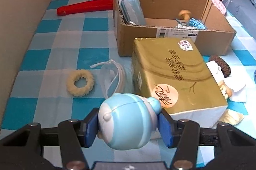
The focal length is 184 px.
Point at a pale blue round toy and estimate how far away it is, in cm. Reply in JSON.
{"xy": [125, 121], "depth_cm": 11.7}
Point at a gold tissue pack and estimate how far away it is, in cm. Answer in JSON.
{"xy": [177, 75], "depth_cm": 21.6}
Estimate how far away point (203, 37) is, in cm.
30.7
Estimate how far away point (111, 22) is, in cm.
40.4
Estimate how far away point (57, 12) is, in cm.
41.1
